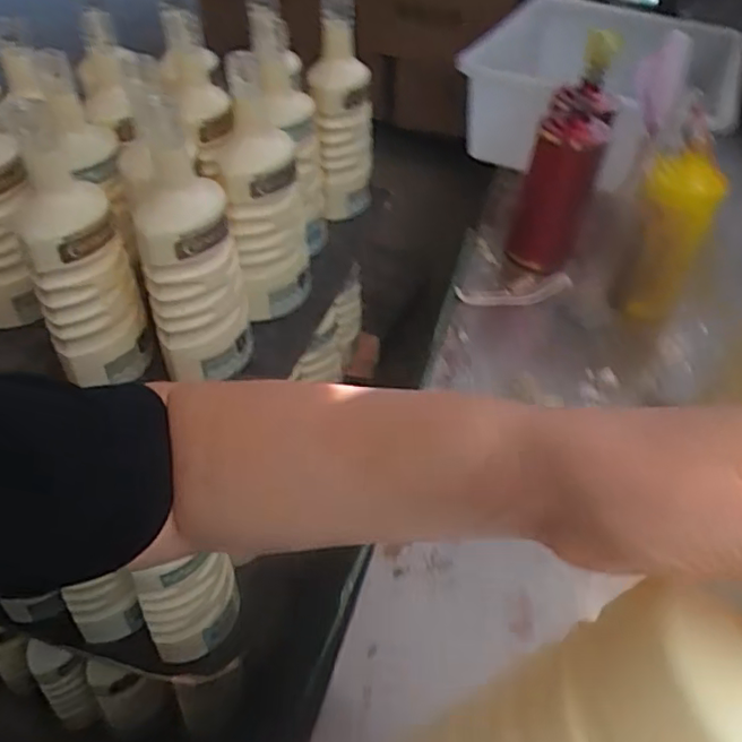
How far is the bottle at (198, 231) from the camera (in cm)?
55.6
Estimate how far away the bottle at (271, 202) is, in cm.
63.0
